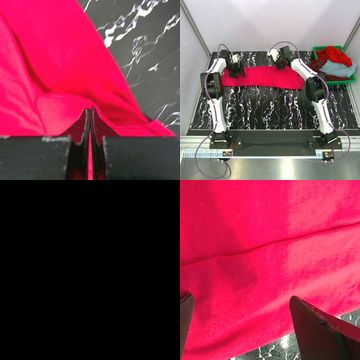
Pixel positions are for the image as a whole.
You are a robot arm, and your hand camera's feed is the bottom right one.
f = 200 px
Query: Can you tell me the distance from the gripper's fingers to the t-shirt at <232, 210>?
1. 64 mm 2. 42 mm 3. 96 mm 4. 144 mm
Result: 1.
